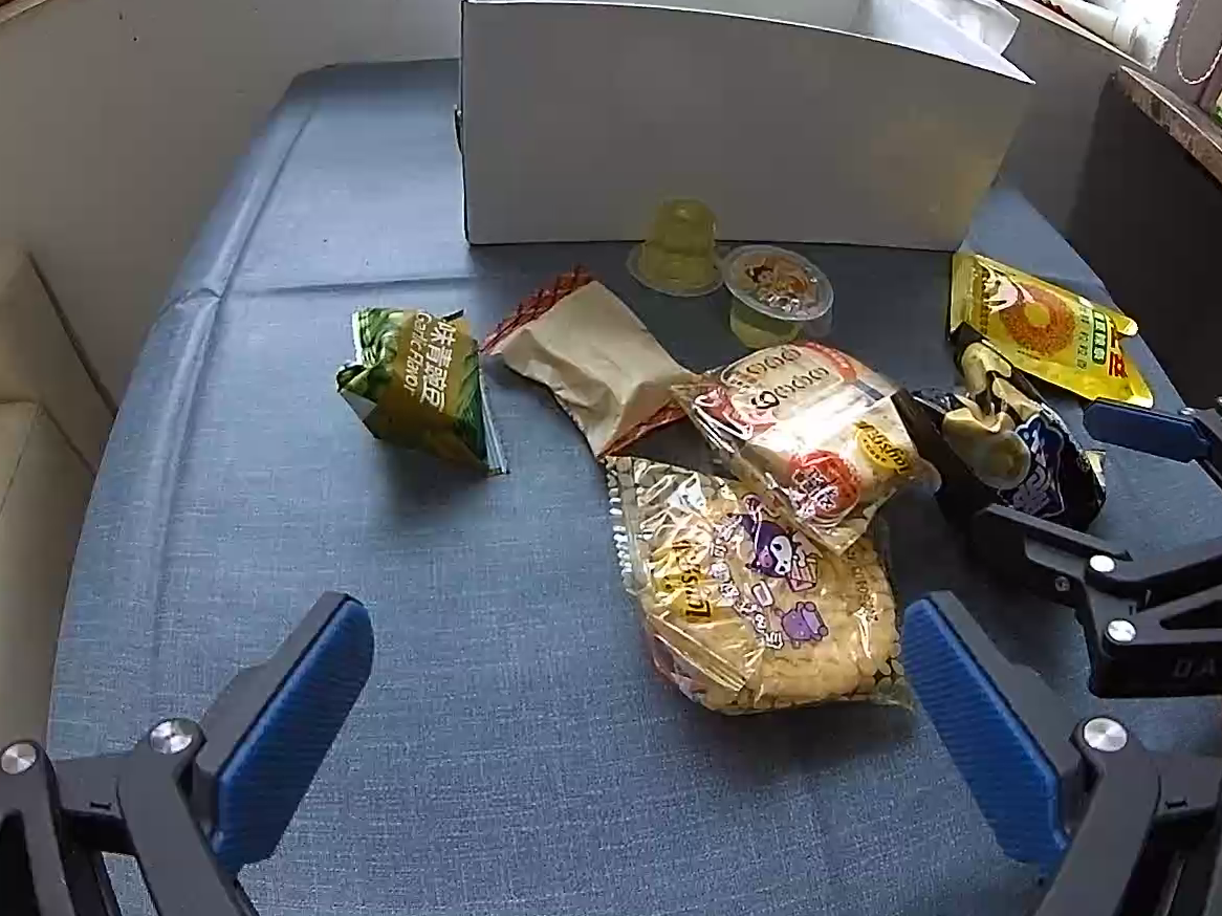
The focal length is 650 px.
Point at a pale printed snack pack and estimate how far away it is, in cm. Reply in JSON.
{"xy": [807, 426], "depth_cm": 20.9}
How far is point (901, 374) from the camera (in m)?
0.28
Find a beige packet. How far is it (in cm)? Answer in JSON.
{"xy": [568, 335], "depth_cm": 24.0}
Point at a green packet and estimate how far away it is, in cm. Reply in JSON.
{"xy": [411, 383], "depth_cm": 19.7}
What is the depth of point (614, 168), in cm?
27.5
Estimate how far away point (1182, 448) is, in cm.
18.5
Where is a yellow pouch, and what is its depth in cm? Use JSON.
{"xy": [1057, 335], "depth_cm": 29.5}
